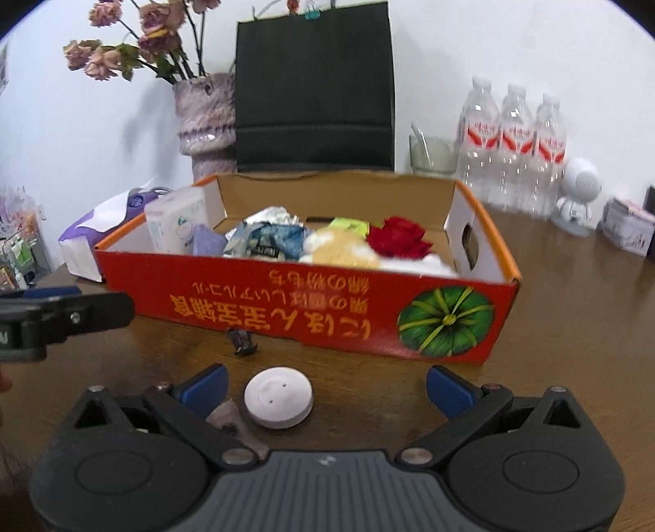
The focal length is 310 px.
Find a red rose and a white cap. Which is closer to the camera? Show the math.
Red rose: at (399, 239), depth: about 23.9 cm
White cap: at (278, 397), depth: about 16.1 cm
Compare the depths: 16.1 < 23.9
Closer: white cap
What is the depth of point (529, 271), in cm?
28.8
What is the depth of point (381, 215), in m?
0.368
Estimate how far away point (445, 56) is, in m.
0.362
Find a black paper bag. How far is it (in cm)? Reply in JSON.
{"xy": [315, 102], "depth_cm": 38.2}
